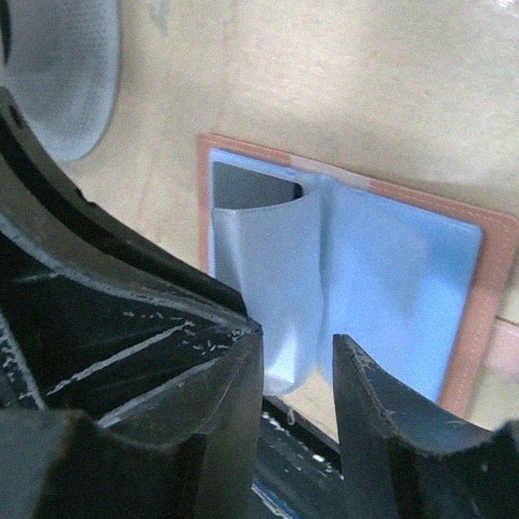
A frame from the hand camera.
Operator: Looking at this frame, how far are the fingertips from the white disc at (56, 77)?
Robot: 267 mm
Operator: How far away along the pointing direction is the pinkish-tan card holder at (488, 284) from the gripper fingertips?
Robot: 32 mm
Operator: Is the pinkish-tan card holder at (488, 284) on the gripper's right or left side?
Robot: right
